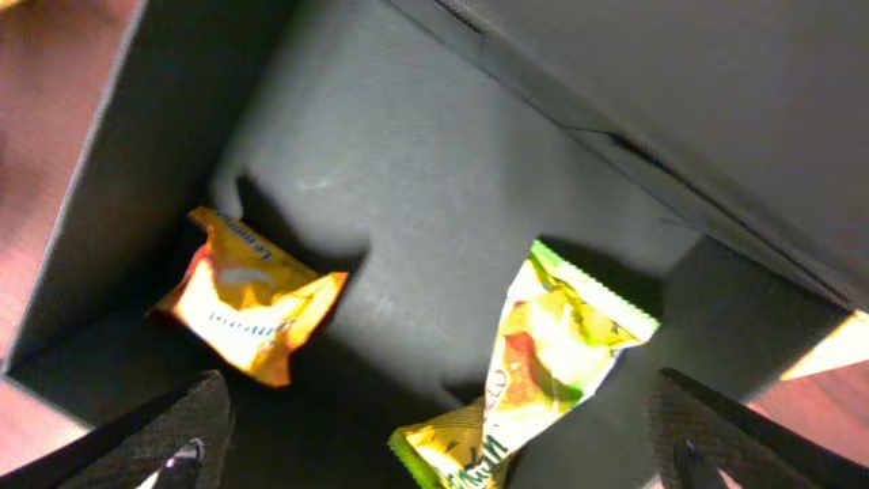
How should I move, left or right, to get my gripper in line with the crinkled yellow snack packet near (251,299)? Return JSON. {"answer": "left"}
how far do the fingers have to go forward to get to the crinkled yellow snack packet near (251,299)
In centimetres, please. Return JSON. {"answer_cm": 8}
